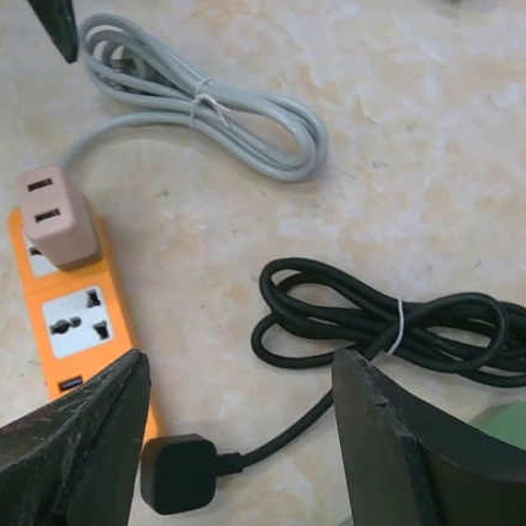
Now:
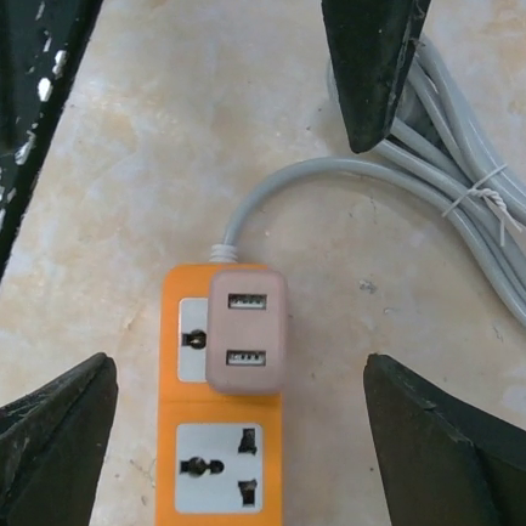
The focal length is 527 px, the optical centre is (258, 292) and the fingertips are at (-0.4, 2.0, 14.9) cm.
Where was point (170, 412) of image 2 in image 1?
[34, 298]
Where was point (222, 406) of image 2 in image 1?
[69, 283]
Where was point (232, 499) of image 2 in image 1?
[92, 338]
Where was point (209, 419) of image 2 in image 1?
[62, 294]
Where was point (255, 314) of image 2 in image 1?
[47, 189]
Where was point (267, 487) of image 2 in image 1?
[114, 321]
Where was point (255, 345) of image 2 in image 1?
[52, 206]
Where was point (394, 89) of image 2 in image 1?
[68, 18]
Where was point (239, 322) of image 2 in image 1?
[38, 198]
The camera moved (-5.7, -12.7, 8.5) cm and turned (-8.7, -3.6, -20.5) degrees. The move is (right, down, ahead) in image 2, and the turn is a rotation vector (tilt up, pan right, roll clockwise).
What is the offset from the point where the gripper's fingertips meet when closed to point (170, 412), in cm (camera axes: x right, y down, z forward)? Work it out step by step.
In image 1: (34, 298)
Lens distortion: small
Without the rotation = (34, 298) rotated by (8.7, 3.6, 20.5) degrees = (93, 147)
Disparity in y = 147 − 412 = -265 px
Pixels from centre = 147 − 292 = -145 px
Depth = (focal length × move down − pixels from centre × move ahead) / disparity = (527 × (-12.7) − (-145) × 8.5) / (-265) = (-6692.9 − (-1232.5)) / (-265) = -5460.4 / (-265) = 20.6 cm
Right of the camera = (x − centre x) × depth / focal length = (170 − 258) × 20.6 / 527 = -3.4 cm
Down from the camera = (y − centre y) × depth / focal length = (412 − 292) × 20.6 / 527 = 4.7 cm
From the fingertips = (right, down, depth) − fingertips = (-3.4, 4.7, 20.6) − (-0.4, 2.0, 14.9) = (-3.0, 2.7, 5.7) cm
Between the fingers? no
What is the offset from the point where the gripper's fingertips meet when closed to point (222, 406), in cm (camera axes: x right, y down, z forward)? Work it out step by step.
In image 1: (69, 283)
Lens distortion: small
Without the rotation = (69, 283) rotated by (8.7, 3.6, 20.5) degrees = (130, 144)
Disparity in y = 144 − 406 = -262 px
Pixels from centre = 144 − 292 = -148 px
Depth = (focal length × move down − pixels from centre × move ahead) / disparity = (527 × (-12.7) − (-148) × 8.5) / (-262) = (-6692.9 − (-1258)) / (-262) = -5434.9 / (-262) = 20.7 cm
Right of the camera = (x − centre x) × depth / focal length = (222 − 258) × 20.7 / 527 = -1.4 cm
Down from the camera = (y − centre y) × depth / focal length = (406 − 292) × 20.7 / 527 = 4.5 cm
From the fingertips = (right, down, depth) − fingertips = (-1.4, 4.5, 20.7) − (-0.4, 2.0, 14.9) = (-1.0, 2.5, 5.8) cm
Between the fingers? no
